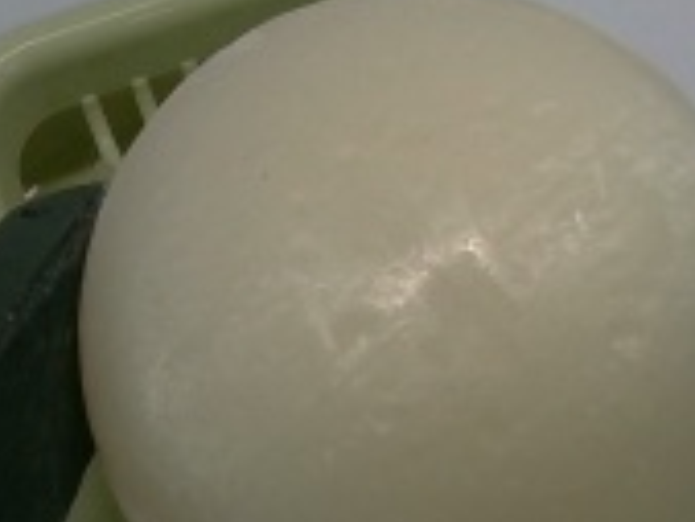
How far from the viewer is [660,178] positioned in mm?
75

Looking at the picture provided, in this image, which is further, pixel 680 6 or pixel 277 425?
pixel 680 6

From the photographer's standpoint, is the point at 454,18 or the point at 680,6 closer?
the point at 454,18

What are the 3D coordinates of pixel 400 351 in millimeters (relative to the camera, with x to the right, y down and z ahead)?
(4, 7, 68)

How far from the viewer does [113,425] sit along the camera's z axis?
0.245 ft

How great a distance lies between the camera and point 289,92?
3.02 inches

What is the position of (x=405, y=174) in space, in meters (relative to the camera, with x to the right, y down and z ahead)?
(0.005, -0.007, 0.072)

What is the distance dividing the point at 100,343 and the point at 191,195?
0.049 ft

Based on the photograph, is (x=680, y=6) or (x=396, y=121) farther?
(x=680, y=6)

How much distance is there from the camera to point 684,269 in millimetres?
73

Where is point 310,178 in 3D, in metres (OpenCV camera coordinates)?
(-0.003, -0.007, 0.073)

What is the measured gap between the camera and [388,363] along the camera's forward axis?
6.8 cm

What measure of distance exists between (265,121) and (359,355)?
22 millimetres

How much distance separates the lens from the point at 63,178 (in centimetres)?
15.3

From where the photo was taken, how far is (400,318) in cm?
6.9

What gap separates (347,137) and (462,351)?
2.0 cm

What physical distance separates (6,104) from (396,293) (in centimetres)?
8.9

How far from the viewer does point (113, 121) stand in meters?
0.148

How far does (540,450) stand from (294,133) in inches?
1.25

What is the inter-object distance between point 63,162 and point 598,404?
10.9 centimetres

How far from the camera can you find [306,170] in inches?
2.87
